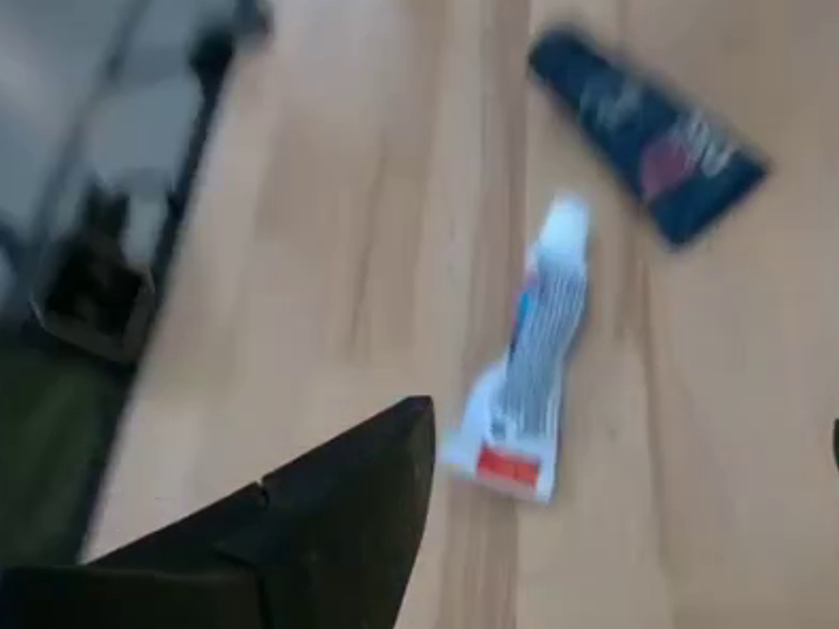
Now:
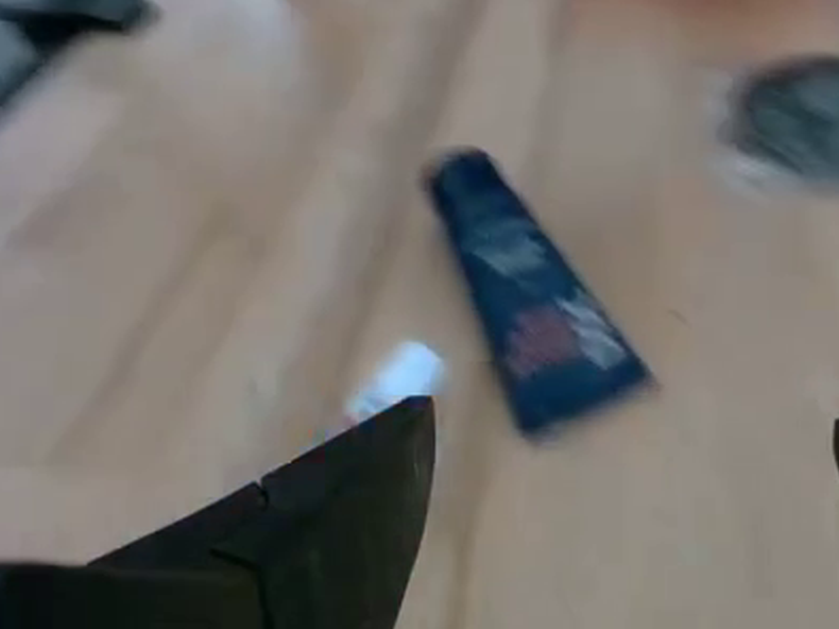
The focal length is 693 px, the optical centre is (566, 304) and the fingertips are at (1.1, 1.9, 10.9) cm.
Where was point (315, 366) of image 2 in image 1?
[492, 242]
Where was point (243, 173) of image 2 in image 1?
[386, 116]
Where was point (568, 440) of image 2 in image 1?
[709, 244]
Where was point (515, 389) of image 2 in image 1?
[656, 215]
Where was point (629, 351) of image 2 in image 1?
[738, 155]
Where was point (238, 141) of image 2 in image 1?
[373, 92]
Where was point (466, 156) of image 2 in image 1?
[555, 32]
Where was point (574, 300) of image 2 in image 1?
[680, 126]
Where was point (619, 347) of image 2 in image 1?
[727, 157]
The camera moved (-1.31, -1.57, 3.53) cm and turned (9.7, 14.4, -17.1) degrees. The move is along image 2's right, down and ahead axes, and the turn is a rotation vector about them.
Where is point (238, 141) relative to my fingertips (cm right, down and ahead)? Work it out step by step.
Match in image 1: (373, 92)
Lens distortion: small
With the camera's turn undone = (373, 92) rotated by (-9.7, -14.4, 17.1) degrees = (244, 125)
Parallax in y = 125 - 141 = -16 px
Pixels from centre = 125 - 304 = -179 px
Depth = (focal length * move down - pixels from centre * move ahead) / parallax = (693 * (-1.57) - (-179) * 3.53) / (-16) = (-1088.01 - (-631.87)) / (-16) = -456.14 / (-16) = 28.5 cm
Right of the camera = (x - centre x) * depth / focal length = (238 - 566) * 28.5 / 693 = -13.5 cm
Down from the camera = (y - centre y) * depth / focal length = (141 - 304) * 28.5 / 693 = -6.7 cm
Offset = (right, down, depth) - fingertips = (-13.5, -6.7, 28.5) - (1.1, 1.9, 10.9) = (-14.6, -8.6, 17.6) cm
Is that point where the fingertips would close? no
